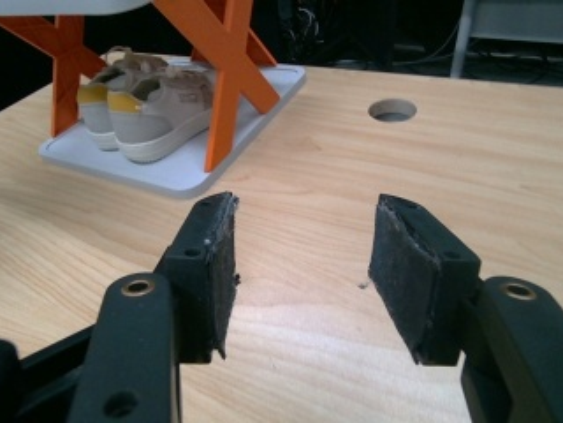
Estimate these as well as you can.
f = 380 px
(1) Q: distance between the spot at pixel (164, 87) and the spot at pixel (414, 180), in meters?
Solution: about 0.248 m
(2) How far does the spot at pixel (48, 152) lie from the point of view of this shot, in meters?
Solution: about 0.430 m
(3) Which is farther from the spot the photo was taken from, the spot at pixel (80, 143) or the spot at pixel (164, 87)?
Solution: the spot at pixel (80, 143)
